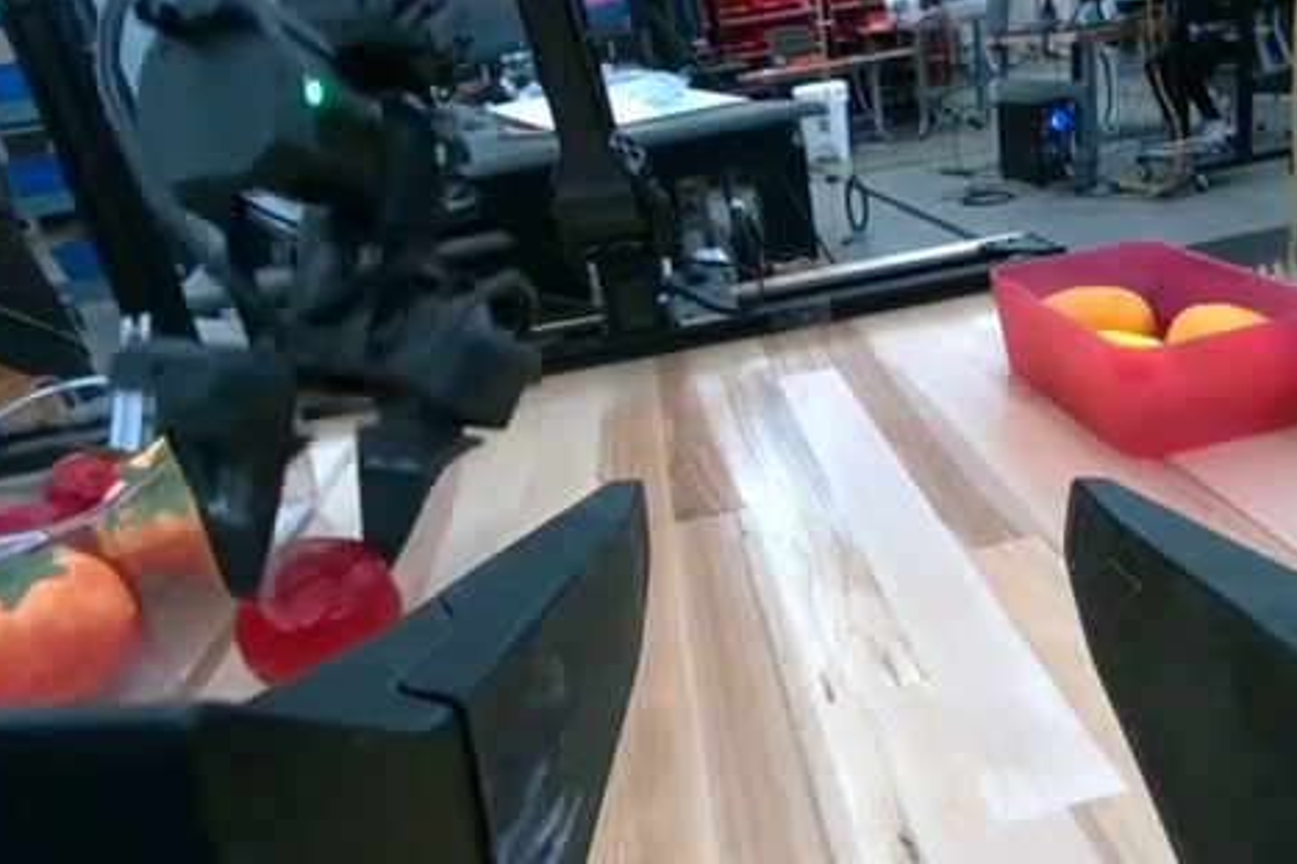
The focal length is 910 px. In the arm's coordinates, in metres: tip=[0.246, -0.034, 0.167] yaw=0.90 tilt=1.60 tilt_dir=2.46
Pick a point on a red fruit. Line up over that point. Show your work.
Red fruit: at (329, 601)
Going straight down, the gripper lands: below the picture
Error right in the picture ≈ -0.219 m
Error up in the picture ≈ 0.228 m
Picture right, in the arm's axes = (cos(yaw), sin(yaw)) = (cos(0.90), sin(0.90)) = (0.622, 0.783)
Picture up, in the arm's axes = (-sin(yaw), cos(yaw)) = (-0.783, 0.622)
Move = error right × picture right + error up × picture up = -0.219 × (0.622, 0.783) + 0.228 × (-0.783, 0.622) = (-0.315, -0.030) m
Goal = tip + move = (0.246, -0.034) + (-0.315, -0.030) = (-0.069, -0.064) m
Distance to move = √((-0.315)² + (-0.030)²) = 0.316 m
Already lined up (within 0.02 m)? 0.316 ≥ 0.02, so no
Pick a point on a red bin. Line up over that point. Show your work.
Red bin: at (1167, 401)
Going straight down, the gripper lands: below the picture
Error right in the picture ≈ 0.174 m
Error up in the picture ≈ 0.341 m
Picture right, in the arm's axes = (cos(yaw), sin(yaw)) = (cos(0.90), sin(0.90)) = (0.622, 0.783)
Picture up, in the arm's axes = (-sin(yaw), cos(yaw)) = (-0.783, 0.622)
Move = error right × picture right + error up × picture up = 0.174 × (0.622, 0.783) + 0.341 × (-0.783, 0.622) = (-0.159, 0.348) m
Goal = tip + move = (0.246, -0.034) + (-0.159, 0.348) = (0.087, 0.314) m
Distance to move = √((-0.159)² + 0.348²) = 0.383 m
Already lined up (within 0.02 m)? 0.383 ≥ 0.02, so no
